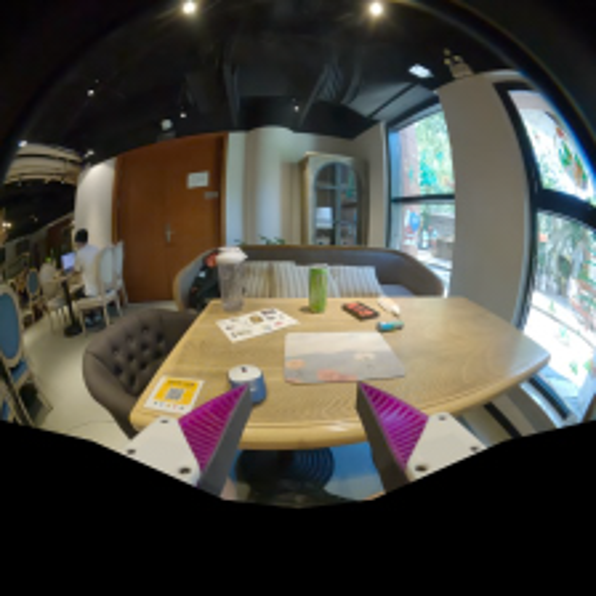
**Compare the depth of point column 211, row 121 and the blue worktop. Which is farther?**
I'd need a view that shows the blue worktop, and this one doesn't.

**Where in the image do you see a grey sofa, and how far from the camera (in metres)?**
column 299, row 272, 1.63 meters

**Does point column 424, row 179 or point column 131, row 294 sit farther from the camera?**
It would be point column 131, row 294.

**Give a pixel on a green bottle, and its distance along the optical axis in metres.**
column 317, row 288, 0.76 meters

